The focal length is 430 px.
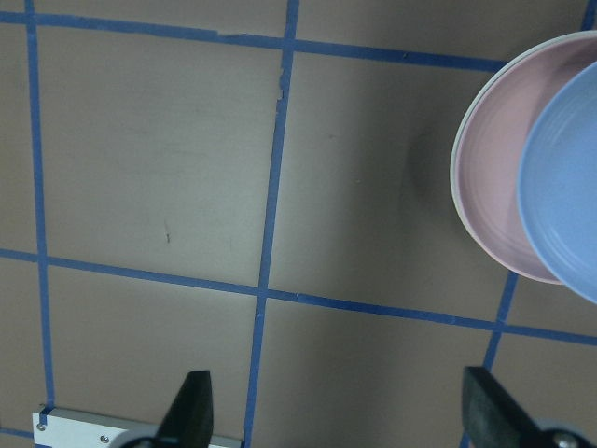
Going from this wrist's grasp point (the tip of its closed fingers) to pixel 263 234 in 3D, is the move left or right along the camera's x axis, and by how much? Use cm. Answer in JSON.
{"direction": "left", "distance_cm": 5.0}

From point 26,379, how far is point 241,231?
331 mm

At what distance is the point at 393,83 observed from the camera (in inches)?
14.94

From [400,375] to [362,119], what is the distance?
27.0cm

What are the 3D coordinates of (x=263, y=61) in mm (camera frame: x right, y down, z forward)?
(-33, -146, 384)

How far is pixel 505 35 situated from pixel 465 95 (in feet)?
0.183

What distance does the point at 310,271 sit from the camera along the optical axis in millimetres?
439

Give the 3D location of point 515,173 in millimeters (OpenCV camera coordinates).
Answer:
(189, -46, 382)

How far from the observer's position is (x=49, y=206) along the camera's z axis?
448 millimetres

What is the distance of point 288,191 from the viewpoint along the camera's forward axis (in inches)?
16.40

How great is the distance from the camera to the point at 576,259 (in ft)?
1.275

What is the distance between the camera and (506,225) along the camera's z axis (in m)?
0.396

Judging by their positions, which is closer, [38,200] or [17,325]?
[38,200]

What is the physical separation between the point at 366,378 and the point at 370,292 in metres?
0.101

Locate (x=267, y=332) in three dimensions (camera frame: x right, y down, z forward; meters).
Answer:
(-0.036, 0.115, 0.464)

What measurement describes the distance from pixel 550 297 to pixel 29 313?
55.5cm

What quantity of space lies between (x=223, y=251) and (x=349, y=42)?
0.757 ft

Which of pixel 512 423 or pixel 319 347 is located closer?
pixel 512 423

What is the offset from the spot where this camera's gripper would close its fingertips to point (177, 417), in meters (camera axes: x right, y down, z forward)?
(-0.046, -0.006, -0.043)

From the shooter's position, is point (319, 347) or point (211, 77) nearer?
point (211, 77)

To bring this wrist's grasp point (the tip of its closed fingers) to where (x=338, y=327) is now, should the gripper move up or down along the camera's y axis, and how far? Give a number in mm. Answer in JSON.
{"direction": "down", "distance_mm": 49}

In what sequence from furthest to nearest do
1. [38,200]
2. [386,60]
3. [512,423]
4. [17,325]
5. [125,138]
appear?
[17,325], [38,200], [125,138], [386,60], [512,423]

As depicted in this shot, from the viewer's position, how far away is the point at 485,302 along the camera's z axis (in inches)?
16.88

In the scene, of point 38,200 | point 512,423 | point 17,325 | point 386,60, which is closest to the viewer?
point 512,423

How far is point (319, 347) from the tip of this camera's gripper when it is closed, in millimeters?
311

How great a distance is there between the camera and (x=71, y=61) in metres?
0.402

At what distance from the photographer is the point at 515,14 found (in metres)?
0.354
